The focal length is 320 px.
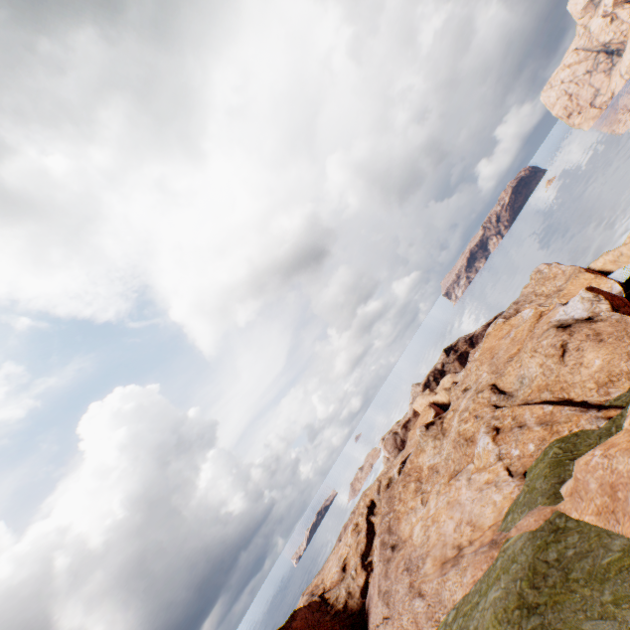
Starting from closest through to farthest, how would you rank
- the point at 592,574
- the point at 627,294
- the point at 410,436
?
1. the point at 592,574
2. the point at 627,294
3. the point at 410,436

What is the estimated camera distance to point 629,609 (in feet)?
30.3

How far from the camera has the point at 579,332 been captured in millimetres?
25715

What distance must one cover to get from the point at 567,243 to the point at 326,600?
9261cm

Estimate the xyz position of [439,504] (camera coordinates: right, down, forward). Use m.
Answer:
(11.88, 18.01, 30.11)

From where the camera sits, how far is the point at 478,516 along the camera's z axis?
23607 mm

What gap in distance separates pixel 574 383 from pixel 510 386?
23.8 ft

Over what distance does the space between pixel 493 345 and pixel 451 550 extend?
2844cm

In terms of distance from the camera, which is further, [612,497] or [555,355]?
[555,355]

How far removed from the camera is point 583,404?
23.1 m

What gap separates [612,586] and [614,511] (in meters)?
3.07

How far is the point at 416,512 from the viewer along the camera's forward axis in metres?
37.2

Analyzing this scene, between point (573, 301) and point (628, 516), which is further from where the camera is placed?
point (573, 301)

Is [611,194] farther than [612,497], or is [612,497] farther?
[611,194]

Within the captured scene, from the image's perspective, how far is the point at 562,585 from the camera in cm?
1187

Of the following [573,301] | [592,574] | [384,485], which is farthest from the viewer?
[384,485]

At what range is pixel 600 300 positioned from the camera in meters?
26.0

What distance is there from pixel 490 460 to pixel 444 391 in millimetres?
48801

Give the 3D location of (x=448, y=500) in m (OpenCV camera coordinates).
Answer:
(12.27, 17.00, 29.04)

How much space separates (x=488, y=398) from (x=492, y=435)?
6.52 meters

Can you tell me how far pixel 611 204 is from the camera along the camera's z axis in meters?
69.0

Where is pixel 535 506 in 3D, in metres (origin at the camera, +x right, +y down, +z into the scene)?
(12.45, 10.83, 17.92)

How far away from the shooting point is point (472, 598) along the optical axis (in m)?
17.0
